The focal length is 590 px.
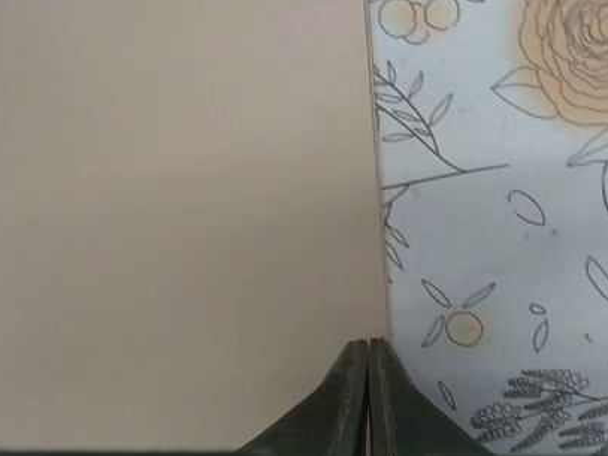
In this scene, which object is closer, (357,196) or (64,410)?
(357,196)

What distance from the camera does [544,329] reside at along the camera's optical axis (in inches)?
5.35

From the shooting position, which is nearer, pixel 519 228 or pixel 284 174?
pixel 519 228

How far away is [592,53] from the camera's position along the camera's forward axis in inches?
4.99

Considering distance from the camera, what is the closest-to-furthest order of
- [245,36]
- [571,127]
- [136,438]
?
[571,127] → [245,36] → [136,438]

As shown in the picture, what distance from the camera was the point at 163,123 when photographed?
0.17 metres

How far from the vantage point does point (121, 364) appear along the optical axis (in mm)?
175

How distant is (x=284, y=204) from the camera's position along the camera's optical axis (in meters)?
0.16

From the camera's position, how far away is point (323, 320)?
155 mm

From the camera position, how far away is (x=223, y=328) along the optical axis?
0.543ft

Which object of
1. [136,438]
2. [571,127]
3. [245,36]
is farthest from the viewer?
[136,438]

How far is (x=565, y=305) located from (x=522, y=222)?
0.075 ft

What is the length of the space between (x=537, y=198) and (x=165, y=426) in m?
0.12

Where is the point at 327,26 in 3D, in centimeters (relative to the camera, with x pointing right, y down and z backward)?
(0.6, -4.9, -14.8)

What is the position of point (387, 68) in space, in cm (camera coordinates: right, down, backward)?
(2.0, -3.8, -14.4)

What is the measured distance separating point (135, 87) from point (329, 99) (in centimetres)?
5.4

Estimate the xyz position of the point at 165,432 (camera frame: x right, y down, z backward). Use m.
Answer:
(-0.040, 0.060, -0.173)

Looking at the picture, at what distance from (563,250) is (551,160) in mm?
21

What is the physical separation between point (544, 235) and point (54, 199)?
0.440 ft

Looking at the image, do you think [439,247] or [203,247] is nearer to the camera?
[439,247]

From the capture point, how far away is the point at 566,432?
0.446ft

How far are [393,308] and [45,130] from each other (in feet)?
0.36

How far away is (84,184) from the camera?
0.17 meters
